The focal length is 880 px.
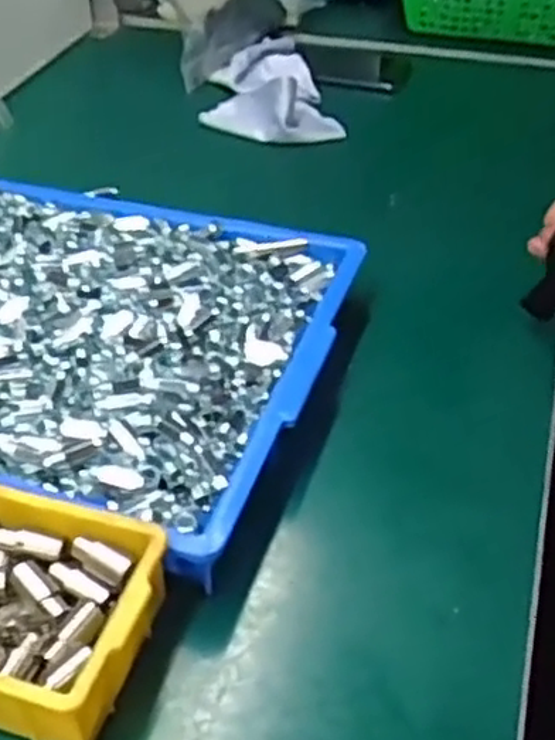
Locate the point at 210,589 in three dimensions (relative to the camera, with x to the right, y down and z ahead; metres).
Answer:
(-0.034, 0.111, 0.439)

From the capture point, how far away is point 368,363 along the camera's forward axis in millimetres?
677

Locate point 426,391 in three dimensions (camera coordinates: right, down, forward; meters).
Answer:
(0.106, 0.016, 0.635)

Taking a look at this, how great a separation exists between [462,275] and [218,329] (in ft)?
0.728

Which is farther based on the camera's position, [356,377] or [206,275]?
[356,377]

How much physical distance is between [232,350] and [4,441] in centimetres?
14.6

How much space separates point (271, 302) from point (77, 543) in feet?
0.733

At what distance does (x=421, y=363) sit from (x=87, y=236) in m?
0.257

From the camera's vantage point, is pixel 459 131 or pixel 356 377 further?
pixel 459 131

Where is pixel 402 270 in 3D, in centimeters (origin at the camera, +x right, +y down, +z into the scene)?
(10.0, -7.9, 71.5)

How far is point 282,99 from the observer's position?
82.2 cm

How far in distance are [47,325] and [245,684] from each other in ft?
0.809

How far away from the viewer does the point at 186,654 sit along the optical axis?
0.424m

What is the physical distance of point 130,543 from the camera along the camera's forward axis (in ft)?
1.353

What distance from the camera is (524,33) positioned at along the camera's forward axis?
1.000 metres

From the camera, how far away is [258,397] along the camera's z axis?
1.693 ft

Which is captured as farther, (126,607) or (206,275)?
(206,275)

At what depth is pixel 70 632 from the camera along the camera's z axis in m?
0.390

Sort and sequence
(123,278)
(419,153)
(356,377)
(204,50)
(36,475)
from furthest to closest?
(204,50) > (419,153) > (356,377) > (123,278) > (36,475)

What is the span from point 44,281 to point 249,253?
0.143 metres

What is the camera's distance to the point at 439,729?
0.386 metres

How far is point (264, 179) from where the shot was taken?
2.899ft

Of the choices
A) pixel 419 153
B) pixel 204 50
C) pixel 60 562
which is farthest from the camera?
pixel 204 50
